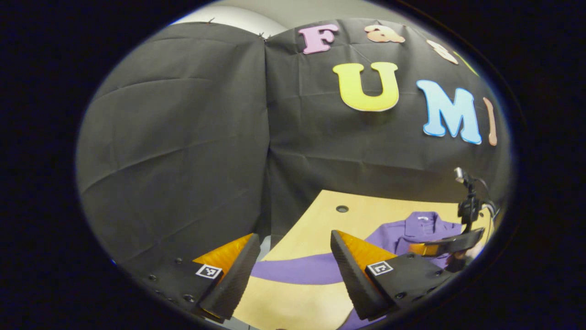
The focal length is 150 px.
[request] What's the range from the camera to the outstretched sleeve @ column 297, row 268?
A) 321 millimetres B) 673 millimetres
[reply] A
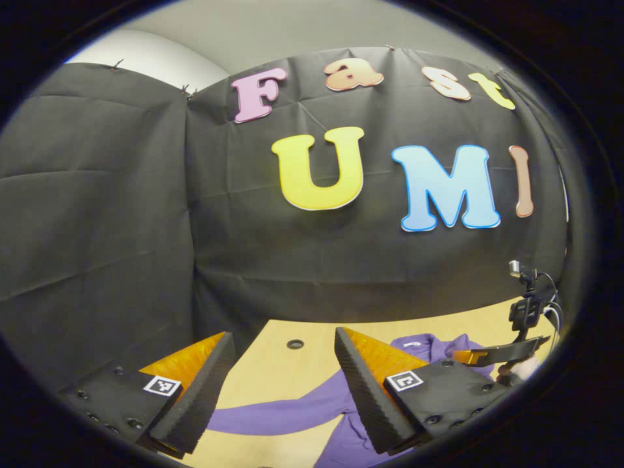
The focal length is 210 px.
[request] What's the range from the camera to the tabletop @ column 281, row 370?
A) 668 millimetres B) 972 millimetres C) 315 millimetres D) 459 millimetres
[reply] D
